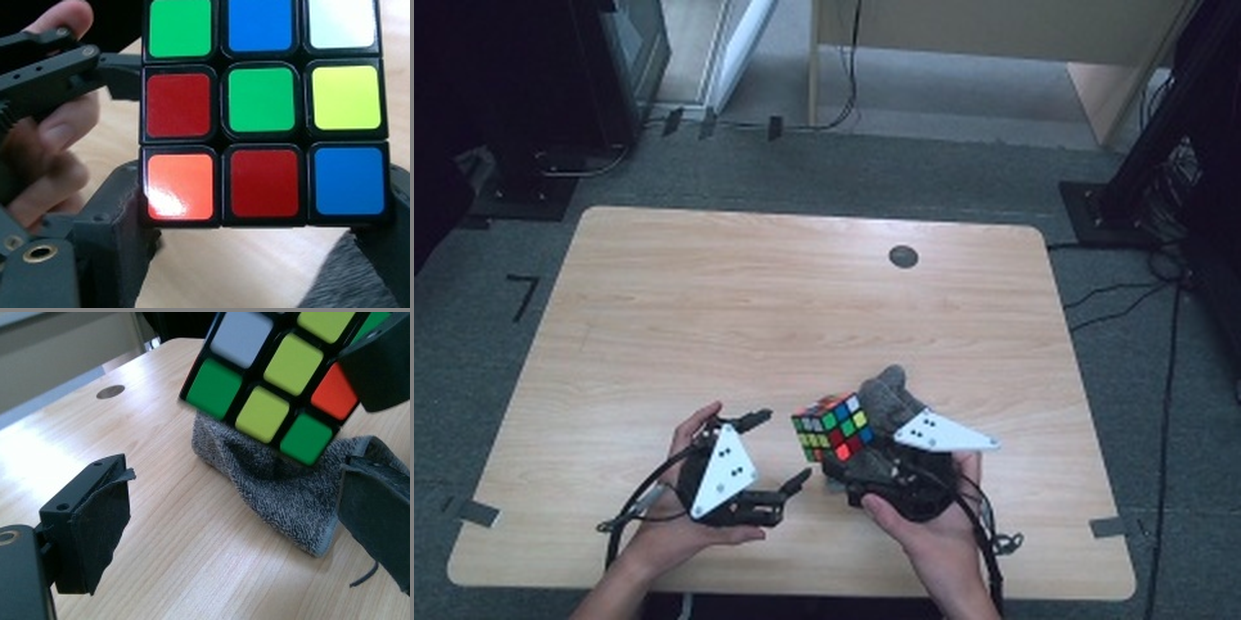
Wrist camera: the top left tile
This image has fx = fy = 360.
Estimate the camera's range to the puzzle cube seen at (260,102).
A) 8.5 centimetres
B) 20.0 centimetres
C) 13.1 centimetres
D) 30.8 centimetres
A
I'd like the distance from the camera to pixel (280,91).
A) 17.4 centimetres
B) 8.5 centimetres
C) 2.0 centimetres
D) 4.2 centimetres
B
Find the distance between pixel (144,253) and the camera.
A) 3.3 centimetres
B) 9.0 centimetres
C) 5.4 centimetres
B
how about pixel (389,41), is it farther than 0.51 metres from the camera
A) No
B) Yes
A
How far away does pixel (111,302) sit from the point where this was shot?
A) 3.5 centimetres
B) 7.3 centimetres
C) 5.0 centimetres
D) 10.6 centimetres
B
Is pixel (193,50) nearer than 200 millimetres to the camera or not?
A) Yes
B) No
A
